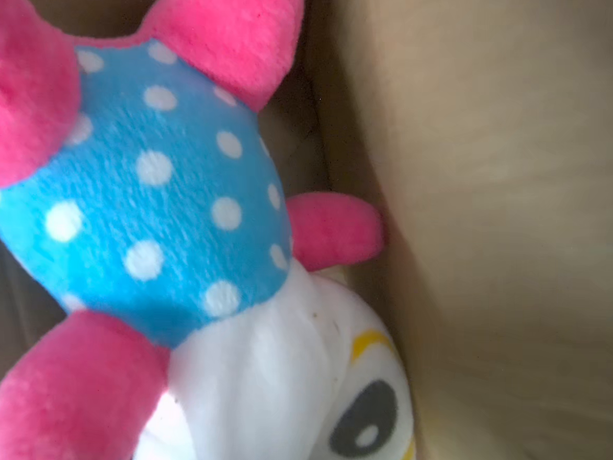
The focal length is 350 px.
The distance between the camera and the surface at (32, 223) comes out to 7 cm.
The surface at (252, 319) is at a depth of 8 cm.
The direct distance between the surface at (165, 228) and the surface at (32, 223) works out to 3 cm.
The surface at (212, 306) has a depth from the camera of 7 cm.
